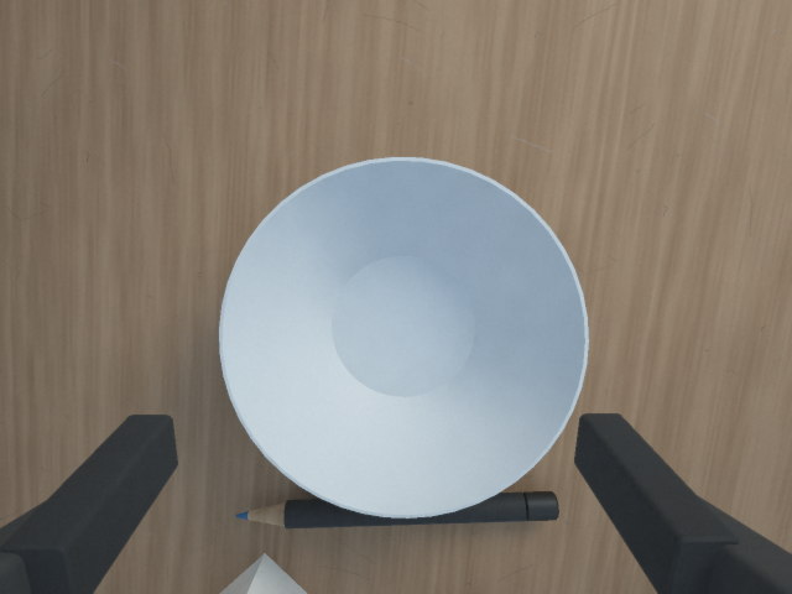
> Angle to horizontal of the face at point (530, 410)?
46 degrees
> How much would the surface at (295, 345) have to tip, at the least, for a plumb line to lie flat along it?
47 degrees
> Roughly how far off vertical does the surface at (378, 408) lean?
48 degrees
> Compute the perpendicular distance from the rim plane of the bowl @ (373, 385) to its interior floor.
0.030 m
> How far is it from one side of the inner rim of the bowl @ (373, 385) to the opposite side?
0.116 m
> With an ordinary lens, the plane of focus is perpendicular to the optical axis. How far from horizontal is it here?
8 degrees
